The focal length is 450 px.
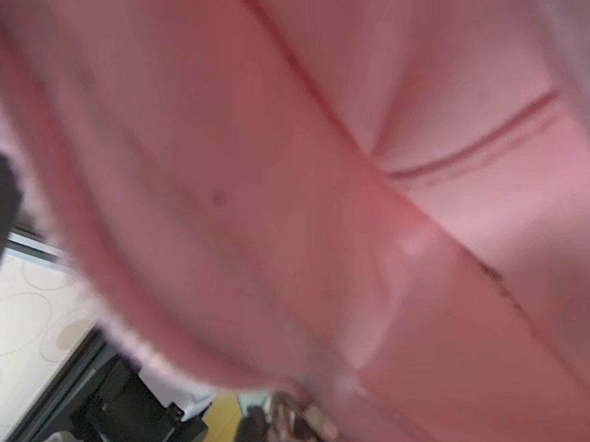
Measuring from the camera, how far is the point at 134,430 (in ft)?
1.164

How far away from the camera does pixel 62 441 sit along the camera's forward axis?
1.062 feet

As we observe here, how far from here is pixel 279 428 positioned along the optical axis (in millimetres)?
88

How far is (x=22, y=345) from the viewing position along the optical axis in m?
0.632

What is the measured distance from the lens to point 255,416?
9.2 cm

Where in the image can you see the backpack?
(407,95)

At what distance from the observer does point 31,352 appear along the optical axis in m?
0.650

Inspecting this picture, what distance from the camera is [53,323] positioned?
2.129 feet

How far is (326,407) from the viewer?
9.5 cm
